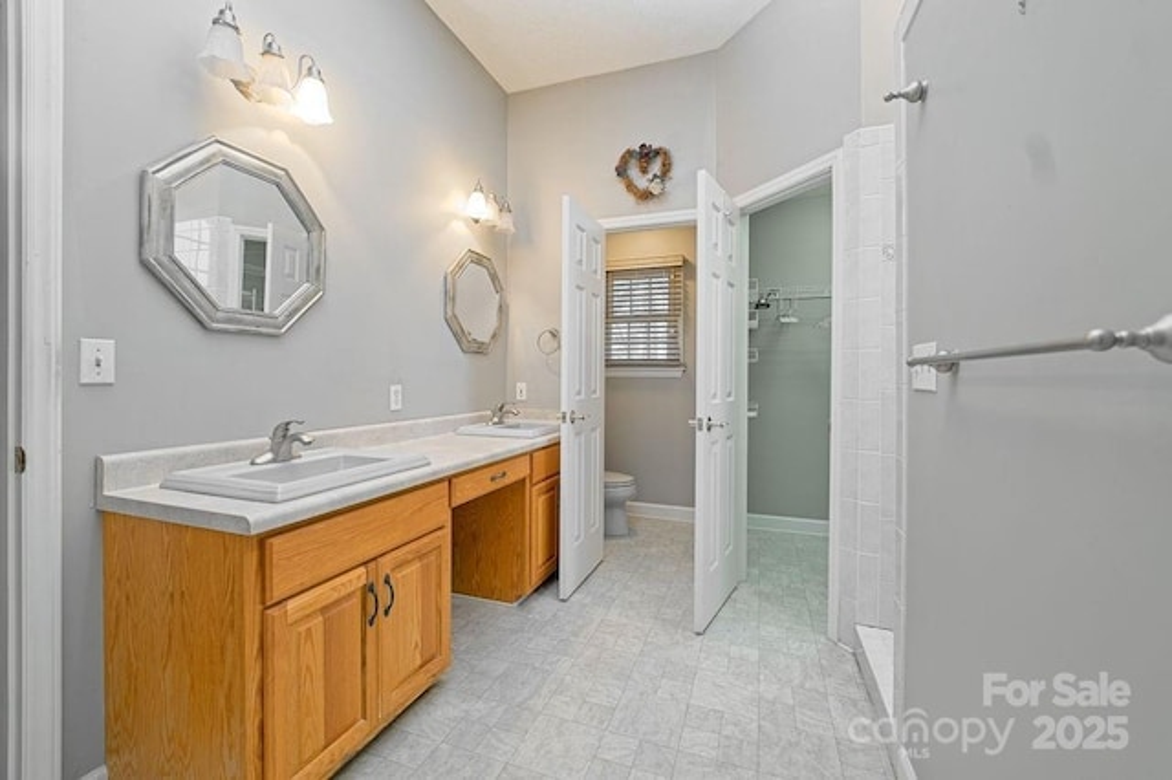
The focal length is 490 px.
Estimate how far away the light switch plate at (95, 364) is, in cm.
130.3
